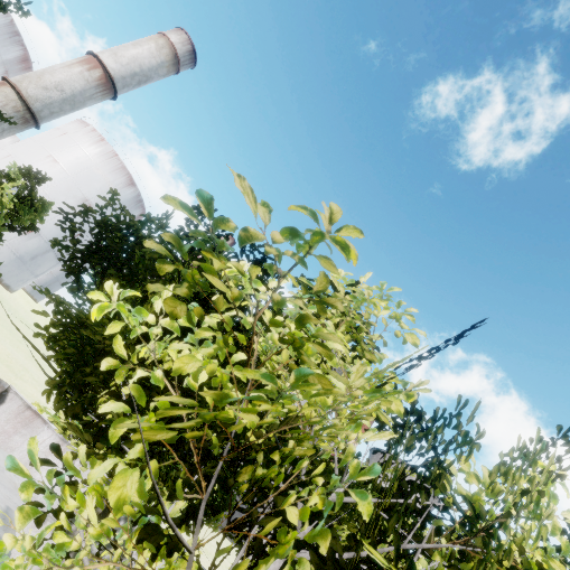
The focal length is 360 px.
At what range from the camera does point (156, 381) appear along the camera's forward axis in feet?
7.47

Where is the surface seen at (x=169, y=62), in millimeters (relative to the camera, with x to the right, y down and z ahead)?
(-16644, -32652, 54881)

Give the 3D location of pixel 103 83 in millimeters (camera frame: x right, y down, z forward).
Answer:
(-23800, -26663, 50075)

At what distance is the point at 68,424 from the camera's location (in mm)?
3686

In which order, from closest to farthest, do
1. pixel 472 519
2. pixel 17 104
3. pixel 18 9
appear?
pixel 472 519
pixel 18 9
pixel 17 104

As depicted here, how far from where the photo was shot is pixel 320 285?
1500 mm

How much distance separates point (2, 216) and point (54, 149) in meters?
81.5

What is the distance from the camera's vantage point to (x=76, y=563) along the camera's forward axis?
100 inches

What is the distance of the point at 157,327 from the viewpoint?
243 cm

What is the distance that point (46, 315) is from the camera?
441 cm

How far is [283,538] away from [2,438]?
646cm

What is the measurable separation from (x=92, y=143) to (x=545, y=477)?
321 feet

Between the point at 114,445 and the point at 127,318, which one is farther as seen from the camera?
the point at 114,445

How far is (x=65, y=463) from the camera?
2.24 metres

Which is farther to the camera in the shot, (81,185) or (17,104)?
(81,185)

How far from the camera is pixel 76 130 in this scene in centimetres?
8401

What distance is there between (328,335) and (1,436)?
697 cm

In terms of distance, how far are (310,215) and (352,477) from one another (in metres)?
1.42

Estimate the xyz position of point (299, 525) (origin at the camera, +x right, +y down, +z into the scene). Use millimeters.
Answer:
(181, 2718, 3956)

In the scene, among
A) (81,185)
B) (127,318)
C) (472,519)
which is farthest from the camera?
(81,185)

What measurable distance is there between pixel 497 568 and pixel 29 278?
9917 centimetres

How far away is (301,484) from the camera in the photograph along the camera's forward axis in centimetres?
263
